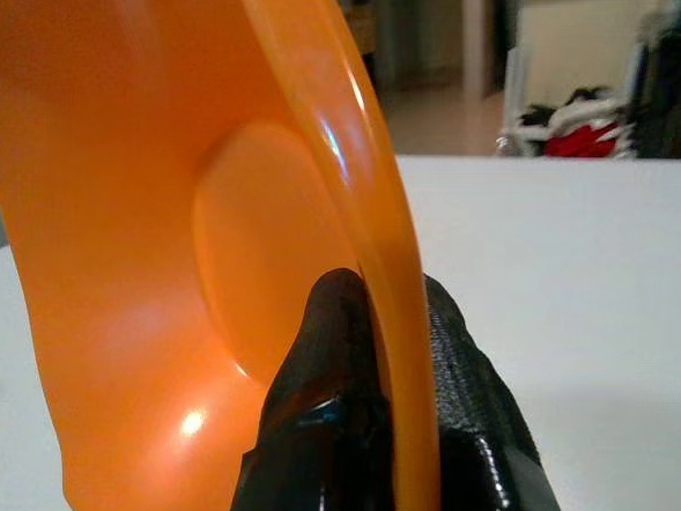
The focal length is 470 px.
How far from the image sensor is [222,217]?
0.157m

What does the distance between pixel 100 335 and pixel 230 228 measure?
0.066m

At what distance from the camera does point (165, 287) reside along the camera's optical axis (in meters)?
0.173

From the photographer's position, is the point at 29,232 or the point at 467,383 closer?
the point at 467,383

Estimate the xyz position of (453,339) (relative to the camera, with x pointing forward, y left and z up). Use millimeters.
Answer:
(68, -16, -12)

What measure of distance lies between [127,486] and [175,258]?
0.266 ft

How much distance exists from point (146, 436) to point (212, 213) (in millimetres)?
85

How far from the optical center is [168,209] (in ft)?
0.538

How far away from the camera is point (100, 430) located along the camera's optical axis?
6.61 inches

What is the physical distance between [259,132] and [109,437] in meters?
0.122

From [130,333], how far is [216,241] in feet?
0.162

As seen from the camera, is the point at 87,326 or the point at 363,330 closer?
the point at 363,330

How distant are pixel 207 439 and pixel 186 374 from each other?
2.5 cm

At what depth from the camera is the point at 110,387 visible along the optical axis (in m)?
0.170

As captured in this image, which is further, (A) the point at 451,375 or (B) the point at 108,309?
(B) the point at 108,309

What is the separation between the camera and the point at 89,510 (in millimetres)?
158

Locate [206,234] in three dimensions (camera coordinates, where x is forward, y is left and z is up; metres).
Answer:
(0.165, 0.047, 0.008)

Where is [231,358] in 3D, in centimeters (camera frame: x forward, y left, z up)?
(17.4, 4.0, -3.8)

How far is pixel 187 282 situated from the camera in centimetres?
17.3

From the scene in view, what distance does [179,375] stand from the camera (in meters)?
0.173

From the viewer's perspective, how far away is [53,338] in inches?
6.59
